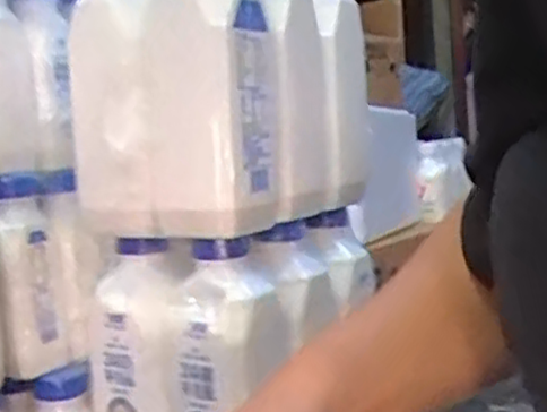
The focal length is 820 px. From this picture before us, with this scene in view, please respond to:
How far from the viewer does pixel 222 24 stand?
51.7cm

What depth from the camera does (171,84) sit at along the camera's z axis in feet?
1.758

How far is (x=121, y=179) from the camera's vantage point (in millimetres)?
557

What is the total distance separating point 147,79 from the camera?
0.543m

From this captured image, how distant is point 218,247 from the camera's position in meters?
0.547

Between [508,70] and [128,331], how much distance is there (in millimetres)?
357

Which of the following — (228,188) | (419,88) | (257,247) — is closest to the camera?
(228,188)

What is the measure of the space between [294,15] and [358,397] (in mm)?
317

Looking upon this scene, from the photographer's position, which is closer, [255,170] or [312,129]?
[255,170]

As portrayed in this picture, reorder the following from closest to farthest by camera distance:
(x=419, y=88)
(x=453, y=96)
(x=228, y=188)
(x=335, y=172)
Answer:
(x=228, y=188) → (x=335, y=172) → (x=419, y=88) → (x=453, y=96)

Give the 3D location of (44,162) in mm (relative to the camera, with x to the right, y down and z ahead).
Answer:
(-173, -33, 618)

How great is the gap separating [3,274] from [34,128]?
11.3 centimetres

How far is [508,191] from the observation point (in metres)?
0.309

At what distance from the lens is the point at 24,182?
1.988 feet

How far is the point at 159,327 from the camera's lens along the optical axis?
1.825 ft

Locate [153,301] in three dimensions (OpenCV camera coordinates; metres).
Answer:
(-0.083, 0.065, 0.562)

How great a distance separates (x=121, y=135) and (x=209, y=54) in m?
0.083

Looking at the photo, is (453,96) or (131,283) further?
(453,96)

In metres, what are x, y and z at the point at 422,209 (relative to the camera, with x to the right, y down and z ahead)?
(0.229, 0.006, 1.274)

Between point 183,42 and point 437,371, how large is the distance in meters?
0.266

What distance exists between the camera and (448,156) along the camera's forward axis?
1338mm

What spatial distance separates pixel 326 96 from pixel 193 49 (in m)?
0.136

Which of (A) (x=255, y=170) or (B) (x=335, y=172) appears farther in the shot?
(B) (x=335, y=172)
